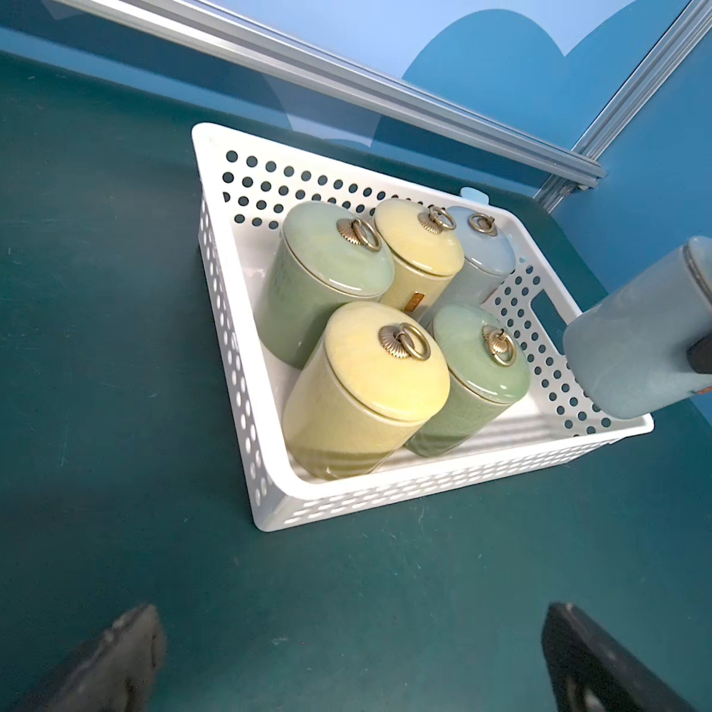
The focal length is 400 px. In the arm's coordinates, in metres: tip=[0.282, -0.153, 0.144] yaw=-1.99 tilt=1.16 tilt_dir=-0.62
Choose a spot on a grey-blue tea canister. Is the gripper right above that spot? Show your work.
Grey-blue tea canister: pixel (643, 350)
Going straight down, the gripper lands at: (238, 660)
Error right in the picture ≈ 0.183 m
Error up in the picture ≈ 0.140 m
Picture right, in the arm's axes = (cos(yaw), sin(yaw)) = (cos(-1.99), sin(-1.99)) = (-0.407, -0.913)
Picture up, in the arm's axes = (-sin(yaw), cos(yaw)) = (0.913, -0.407)
Move = error right × picture right + error up × picture up = 0.183 × (-0.407, -0.913) + 0.140 × (0.913, -0.407) = (0.053, -0.224) m
New position = tip + move = (0.282, -0.153) + (0.053, -0.224) = (0.335, -0.377) m
Length of the move = √(0.053² + (-0.224)²) = 0.230 m
Lined up (within 0.02 m)? 0.230 ≥ 0.02, so no
